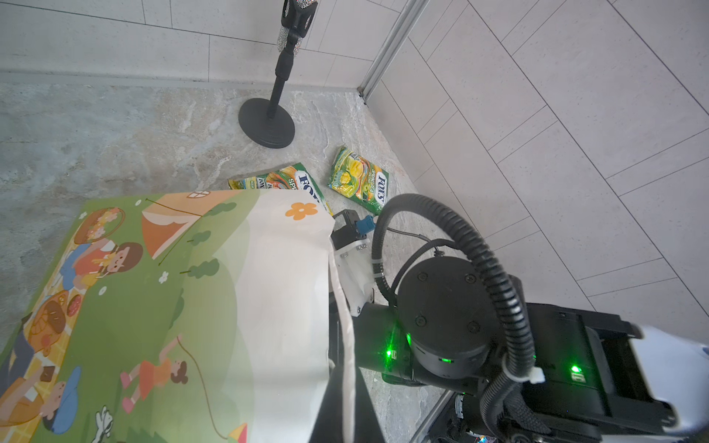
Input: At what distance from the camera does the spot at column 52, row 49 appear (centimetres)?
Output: 35.4 cm
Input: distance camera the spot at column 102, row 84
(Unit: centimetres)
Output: 38.1 cm
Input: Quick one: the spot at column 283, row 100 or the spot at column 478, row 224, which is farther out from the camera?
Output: the spot at column 478, row 224
